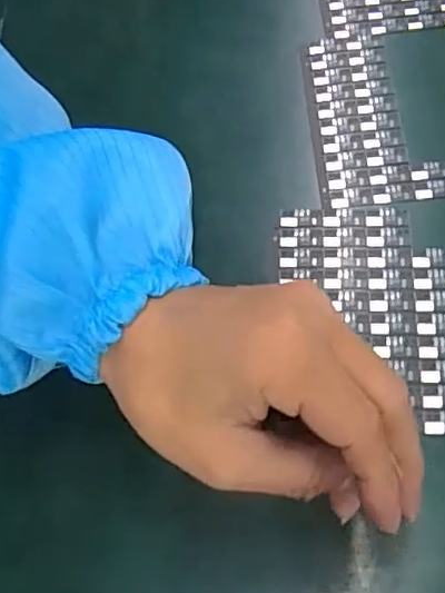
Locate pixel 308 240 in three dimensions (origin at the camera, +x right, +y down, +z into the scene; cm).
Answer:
(4.1, -2.7, 29.6)

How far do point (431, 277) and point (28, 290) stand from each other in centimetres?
16.9

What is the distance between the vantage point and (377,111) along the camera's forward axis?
311 millimetres

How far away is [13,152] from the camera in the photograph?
24.9 cm

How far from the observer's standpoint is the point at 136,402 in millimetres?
230

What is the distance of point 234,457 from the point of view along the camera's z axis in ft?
0.73

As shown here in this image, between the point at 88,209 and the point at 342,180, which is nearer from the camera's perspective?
the point at 88,209

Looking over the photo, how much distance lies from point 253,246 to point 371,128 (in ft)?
0.28

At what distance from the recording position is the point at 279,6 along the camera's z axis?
347mm

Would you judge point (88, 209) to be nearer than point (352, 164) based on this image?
Yes

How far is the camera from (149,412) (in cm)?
22.8

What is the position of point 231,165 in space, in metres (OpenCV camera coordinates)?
(0.005, -0.067, 0.319)

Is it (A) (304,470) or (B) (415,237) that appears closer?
(A) (304,470)

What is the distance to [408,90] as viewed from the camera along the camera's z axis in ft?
1.02

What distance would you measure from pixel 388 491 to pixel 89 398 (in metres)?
0.13

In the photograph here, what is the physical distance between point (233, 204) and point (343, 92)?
82 mm

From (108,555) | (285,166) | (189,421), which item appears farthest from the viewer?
(285,166)

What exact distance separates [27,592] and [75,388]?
0.08 metres

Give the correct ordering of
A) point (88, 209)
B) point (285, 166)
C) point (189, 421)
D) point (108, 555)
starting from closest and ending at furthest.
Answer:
1. point (189, 421)
2. point (88, 209)
3. point (108, 555)
4. point (285, 166)

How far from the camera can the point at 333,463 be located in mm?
229

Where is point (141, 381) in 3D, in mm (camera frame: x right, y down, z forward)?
(-27, 27, 228)

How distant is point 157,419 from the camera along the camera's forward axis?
227 mm

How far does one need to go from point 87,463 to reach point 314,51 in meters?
0.23
